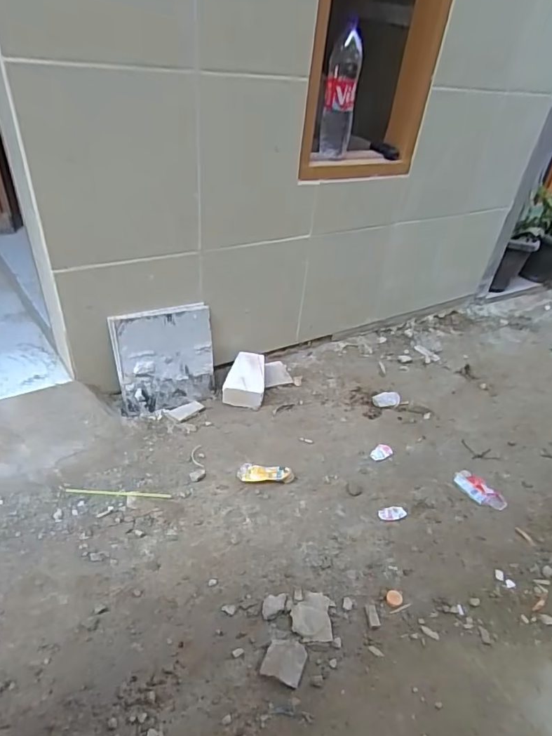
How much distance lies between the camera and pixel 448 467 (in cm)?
138.3

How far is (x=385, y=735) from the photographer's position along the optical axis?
74.0 centimetres

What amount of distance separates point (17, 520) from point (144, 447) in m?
0.36

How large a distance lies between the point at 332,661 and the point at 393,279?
4.397ft

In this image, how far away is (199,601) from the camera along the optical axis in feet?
3.17

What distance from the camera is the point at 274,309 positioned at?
1629mm

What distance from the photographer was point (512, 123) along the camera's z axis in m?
1.69

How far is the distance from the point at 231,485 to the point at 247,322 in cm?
56.8

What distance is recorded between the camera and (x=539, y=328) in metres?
2.13

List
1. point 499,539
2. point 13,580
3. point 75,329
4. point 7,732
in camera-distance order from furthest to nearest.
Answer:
point 75,329 > point 499,539 > point 13,580 > point 7,732

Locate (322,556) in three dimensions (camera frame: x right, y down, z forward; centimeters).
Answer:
(11.5, 46.1, 108.8)

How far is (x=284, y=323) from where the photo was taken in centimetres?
167.6

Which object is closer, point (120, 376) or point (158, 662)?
point (158, 662)

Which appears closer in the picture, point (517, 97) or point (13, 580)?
point (13, 580)

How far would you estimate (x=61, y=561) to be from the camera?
3.274ft

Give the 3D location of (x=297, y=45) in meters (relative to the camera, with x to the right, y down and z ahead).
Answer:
(0.055, -0.700, 1.241)

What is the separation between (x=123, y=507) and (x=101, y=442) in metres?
0.21

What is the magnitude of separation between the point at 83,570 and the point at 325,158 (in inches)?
49.24

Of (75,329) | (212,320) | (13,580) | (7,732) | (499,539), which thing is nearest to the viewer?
(7,732)

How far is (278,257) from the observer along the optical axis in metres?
1.53

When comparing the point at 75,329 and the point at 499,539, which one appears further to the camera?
the point at 75,329

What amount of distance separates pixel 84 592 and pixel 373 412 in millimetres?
1024

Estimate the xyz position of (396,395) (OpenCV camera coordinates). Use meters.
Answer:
(0.421, 0.108, 1.648)
